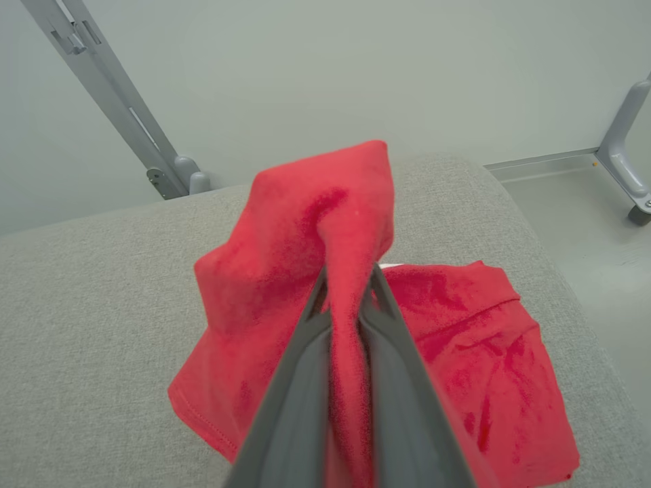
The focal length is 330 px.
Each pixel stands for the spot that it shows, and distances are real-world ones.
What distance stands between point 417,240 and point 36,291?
408 millimetres

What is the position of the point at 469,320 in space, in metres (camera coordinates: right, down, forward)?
(0.098, 0.052, 0.222)

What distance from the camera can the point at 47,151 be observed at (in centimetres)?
64.8

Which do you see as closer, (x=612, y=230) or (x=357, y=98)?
(x=357, y=98)

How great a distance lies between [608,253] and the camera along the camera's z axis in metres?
0.672

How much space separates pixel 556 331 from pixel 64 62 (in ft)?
2.460

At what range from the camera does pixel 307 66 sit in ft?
1.870

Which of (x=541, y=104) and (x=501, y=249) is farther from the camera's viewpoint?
(x=541, y=104)

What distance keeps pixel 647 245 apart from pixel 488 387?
2.560 feet

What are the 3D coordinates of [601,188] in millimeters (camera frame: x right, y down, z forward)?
(730, -148, 838)

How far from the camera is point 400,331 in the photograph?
0.245ft

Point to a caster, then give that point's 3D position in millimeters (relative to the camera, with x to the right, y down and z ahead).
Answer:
[640,204], at (704, -89, 699)

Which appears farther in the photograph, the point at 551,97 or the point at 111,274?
the point at 551,97

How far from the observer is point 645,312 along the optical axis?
0.579 meters

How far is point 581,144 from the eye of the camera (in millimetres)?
731

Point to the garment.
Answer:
(304, 224)

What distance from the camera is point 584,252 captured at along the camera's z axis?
26.53 inches

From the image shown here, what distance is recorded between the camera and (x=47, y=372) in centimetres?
29.5

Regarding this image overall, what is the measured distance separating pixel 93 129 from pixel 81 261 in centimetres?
36.9
